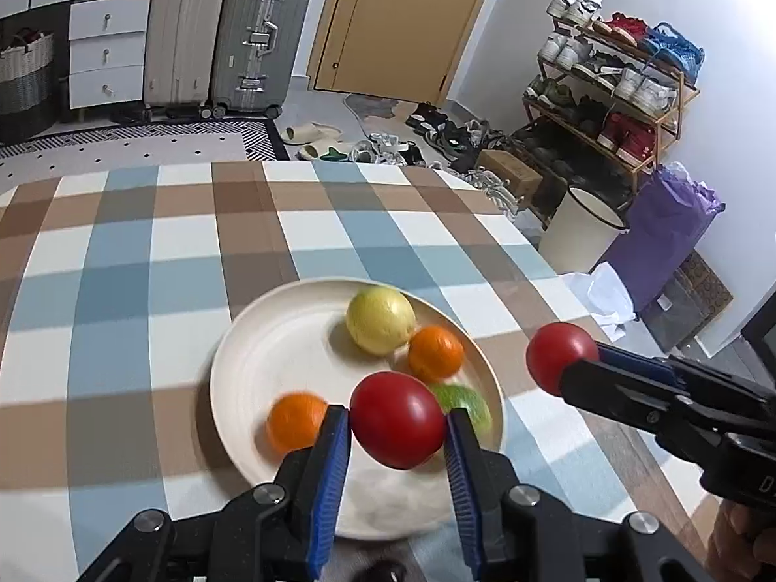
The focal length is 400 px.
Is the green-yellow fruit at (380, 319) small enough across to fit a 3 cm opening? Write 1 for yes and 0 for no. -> 0
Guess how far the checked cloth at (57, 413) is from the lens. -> About 18.4 cm from the camera.
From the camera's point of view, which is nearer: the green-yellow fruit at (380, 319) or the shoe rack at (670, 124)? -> The closer one is the green-yellow fruit.
